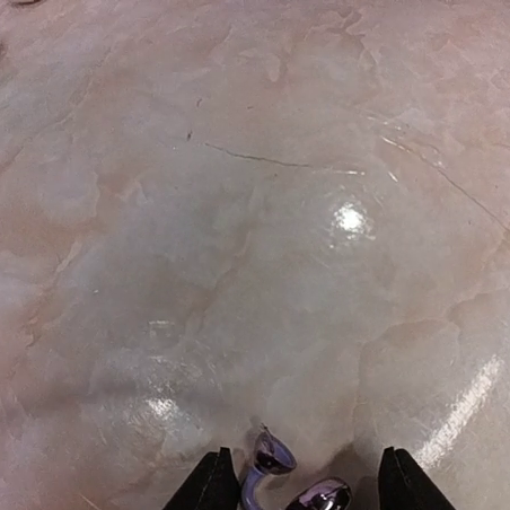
Operator: Which side of the fingers is the small purple-and-silver earbud seen at [321, 504] on, and how far over (mm)?
Robot: Close to 3 millimetres right.
